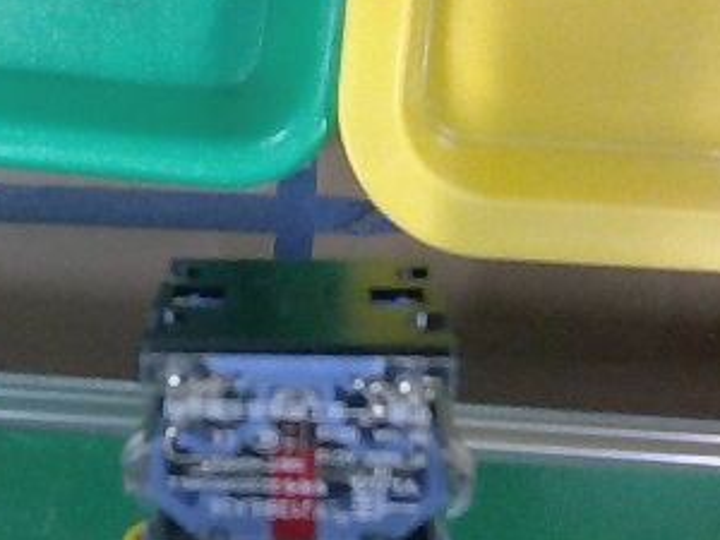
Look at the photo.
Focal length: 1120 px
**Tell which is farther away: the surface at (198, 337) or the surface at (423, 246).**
The surface at (423, 246)

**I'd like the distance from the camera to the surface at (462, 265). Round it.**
Around 29 cm

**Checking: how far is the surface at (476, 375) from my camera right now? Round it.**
Around 30 cm

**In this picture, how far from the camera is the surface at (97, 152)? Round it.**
Around 25 cm

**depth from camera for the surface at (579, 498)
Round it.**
Around 24 cm

